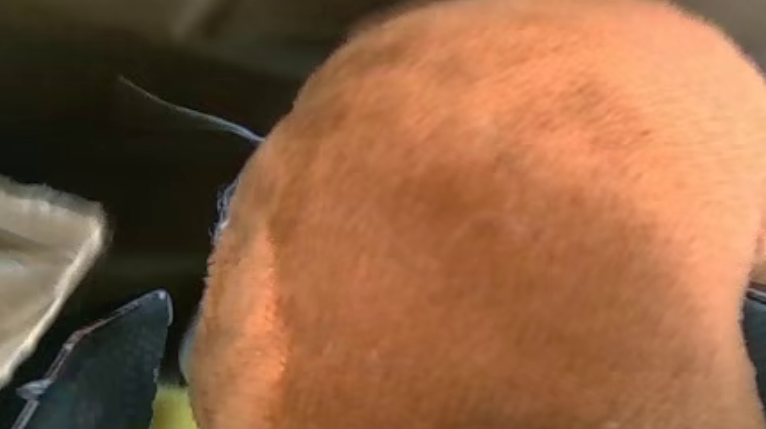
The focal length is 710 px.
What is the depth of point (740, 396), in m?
0.077
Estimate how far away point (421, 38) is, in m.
0.081
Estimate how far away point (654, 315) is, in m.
0.073
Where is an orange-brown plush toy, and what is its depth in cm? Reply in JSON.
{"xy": [472, 380], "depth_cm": 7.1}
